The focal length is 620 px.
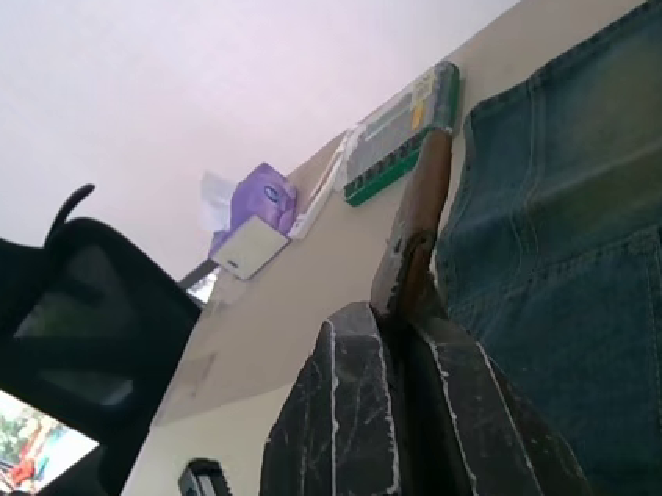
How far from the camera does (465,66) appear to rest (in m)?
0.64

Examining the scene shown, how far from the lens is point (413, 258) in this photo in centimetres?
8.2

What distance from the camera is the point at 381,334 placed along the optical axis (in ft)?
0.28

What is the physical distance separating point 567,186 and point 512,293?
77 mm

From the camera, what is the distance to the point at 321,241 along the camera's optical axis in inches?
26.68

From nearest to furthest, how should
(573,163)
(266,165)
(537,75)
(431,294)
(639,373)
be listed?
(431,294) < (639,373) < (573,163) < (537,75) < (266,165)

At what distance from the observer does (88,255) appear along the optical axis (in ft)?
3.27

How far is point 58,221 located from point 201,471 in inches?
36.05

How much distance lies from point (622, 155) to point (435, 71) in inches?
12.43

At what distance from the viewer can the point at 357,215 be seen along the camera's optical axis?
0.64 m

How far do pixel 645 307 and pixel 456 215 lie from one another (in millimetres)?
198

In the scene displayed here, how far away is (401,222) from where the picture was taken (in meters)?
0.09

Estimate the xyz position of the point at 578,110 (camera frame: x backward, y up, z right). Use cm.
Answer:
(-41.9, 9.5, 17.1)

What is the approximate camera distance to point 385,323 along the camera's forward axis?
0.280ft

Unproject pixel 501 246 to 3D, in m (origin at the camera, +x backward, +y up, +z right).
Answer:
(-0.393, 0.001, 0.110)

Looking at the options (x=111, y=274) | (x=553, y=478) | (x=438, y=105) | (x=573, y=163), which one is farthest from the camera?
(x=111, y=274)

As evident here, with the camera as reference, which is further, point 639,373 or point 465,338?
point 639,373

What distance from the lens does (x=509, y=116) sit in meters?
0.49

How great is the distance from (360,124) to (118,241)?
44.2 cm

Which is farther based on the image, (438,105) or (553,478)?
(438,105)

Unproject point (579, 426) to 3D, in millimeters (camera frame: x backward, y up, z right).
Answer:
(-274, -81, 113)

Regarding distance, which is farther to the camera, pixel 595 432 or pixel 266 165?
pixel 266 165

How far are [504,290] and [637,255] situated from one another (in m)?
0.09
